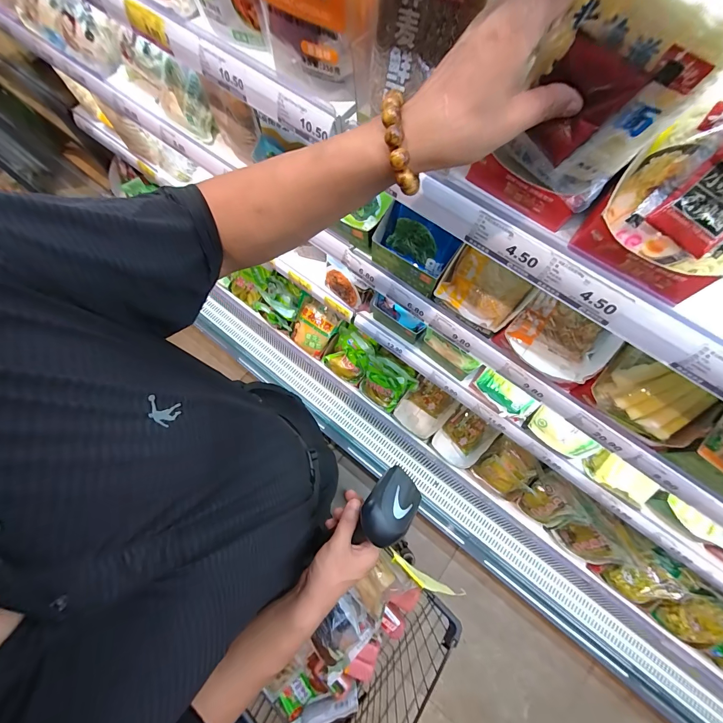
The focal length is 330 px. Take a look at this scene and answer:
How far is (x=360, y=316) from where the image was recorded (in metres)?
0.90

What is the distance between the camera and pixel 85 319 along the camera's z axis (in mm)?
223

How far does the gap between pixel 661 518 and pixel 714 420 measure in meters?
0.41

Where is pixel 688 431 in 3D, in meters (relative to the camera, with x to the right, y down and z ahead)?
(0.464, 0.100, 0.473)

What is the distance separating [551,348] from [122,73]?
1148 millimetres

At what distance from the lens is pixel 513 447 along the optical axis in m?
0.96

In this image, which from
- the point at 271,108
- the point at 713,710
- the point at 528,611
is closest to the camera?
the point at 271,108

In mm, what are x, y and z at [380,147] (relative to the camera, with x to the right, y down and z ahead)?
(15, -162, 252)

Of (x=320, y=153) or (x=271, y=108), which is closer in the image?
(x=320, y=153)

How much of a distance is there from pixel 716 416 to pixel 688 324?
0.25m

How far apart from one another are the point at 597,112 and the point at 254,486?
16.90 inches

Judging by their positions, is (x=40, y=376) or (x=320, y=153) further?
(x=320, y=153)

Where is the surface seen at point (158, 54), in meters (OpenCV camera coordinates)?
(-0.421, -0.638, 0.692)

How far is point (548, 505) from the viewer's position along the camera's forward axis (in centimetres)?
94.9

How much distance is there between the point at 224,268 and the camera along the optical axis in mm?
371

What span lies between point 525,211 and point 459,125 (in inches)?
6.13

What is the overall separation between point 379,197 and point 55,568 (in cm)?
60.1

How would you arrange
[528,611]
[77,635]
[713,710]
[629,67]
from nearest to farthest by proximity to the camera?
1. [77,635]
2. [629,67]
3. [713,710]
4. [528,611]

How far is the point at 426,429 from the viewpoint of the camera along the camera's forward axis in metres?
1.10

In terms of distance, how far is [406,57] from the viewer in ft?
1.04

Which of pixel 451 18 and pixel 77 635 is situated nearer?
pixel 77 635

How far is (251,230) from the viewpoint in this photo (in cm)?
32.5

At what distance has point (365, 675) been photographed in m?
0.85
